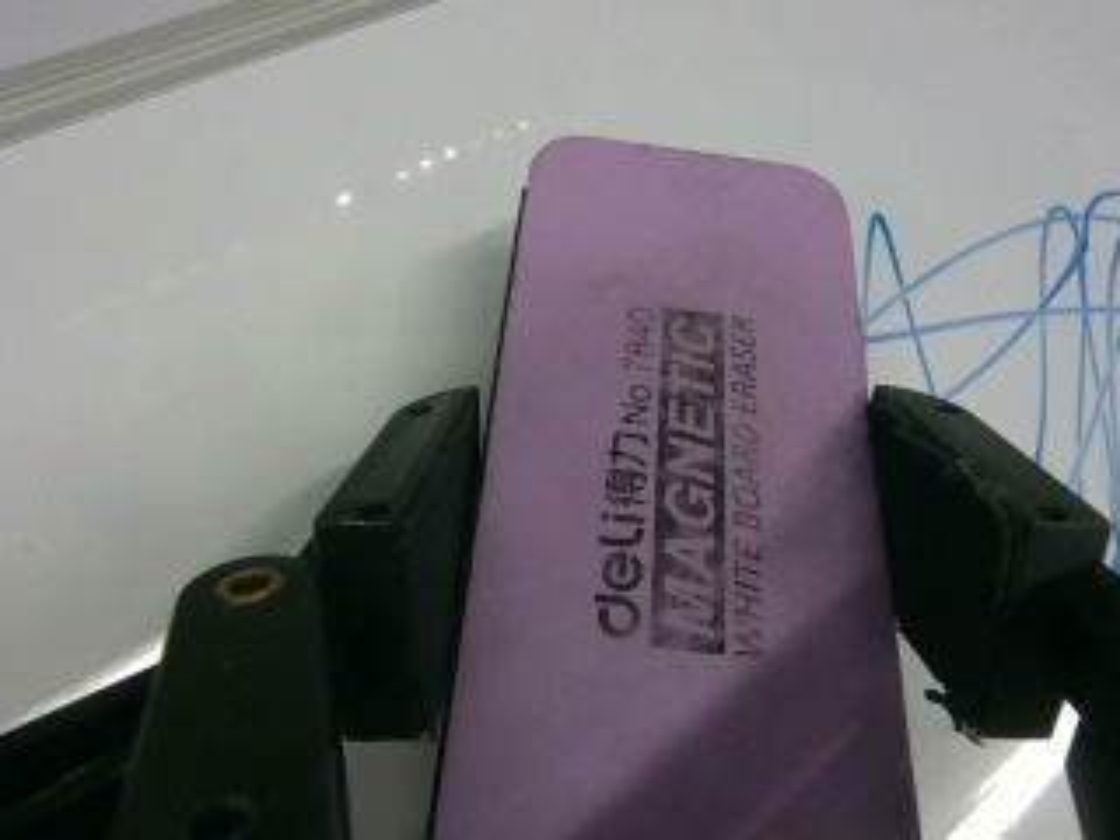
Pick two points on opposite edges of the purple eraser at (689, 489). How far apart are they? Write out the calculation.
Real size ≈ 4.4 cm
Opposite edges: (484, 489), (873, 489)
Size in the image = 873 - 484 = 389 px
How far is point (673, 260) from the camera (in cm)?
9.9
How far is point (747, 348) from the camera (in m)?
0.095
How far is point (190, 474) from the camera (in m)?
0.115
